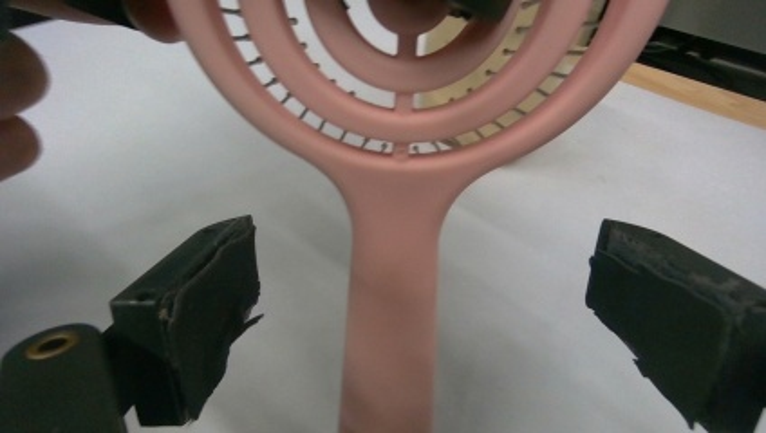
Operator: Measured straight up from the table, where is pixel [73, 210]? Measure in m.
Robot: 0.000
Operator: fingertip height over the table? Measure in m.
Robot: 0.086
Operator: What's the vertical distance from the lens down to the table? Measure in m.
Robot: 0.175
